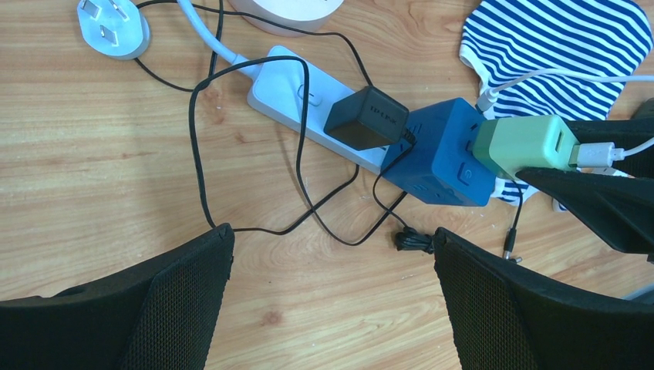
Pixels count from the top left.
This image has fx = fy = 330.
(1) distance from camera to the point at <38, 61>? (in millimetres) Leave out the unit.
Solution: 199
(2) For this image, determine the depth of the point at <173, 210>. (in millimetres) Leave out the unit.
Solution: 231
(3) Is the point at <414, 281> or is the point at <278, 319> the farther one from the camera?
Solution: point at <414, 281>
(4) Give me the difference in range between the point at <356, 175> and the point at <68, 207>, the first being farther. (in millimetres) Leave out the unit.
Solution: 82
